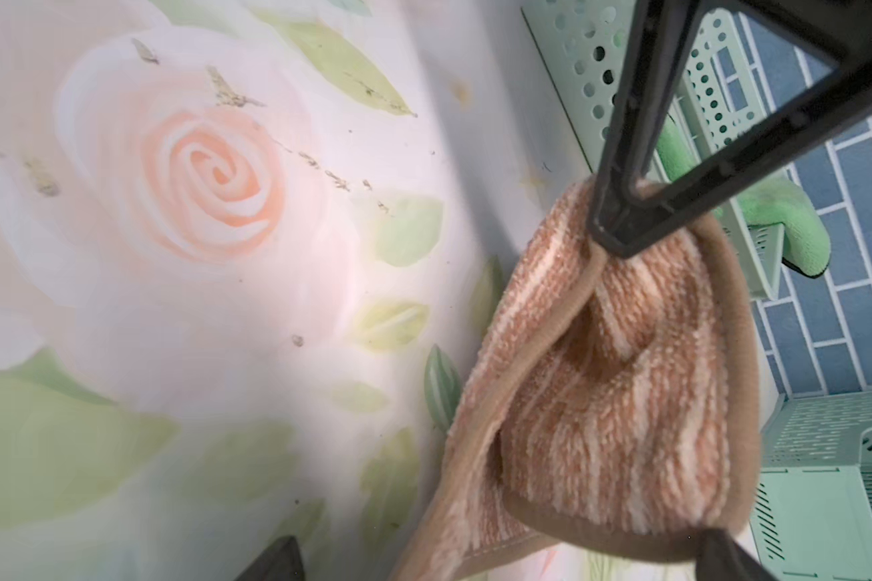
Horizontal centring requires the pale green basket seen at (577, 13) to move toward the left.
Along the image's vertical axis, the pale green basket seen at (577, 13) is displaced from the brown striped cloth seen at (604, 430) in this direction: up.
Direction to move the gripper sideways, away from the brown striped cloth seen at (604, 430): left.
the depth move for the brown striped cloth seen at (604, 430) to reach the pale green basket seen at (577, 13), relative to the camera, is farther
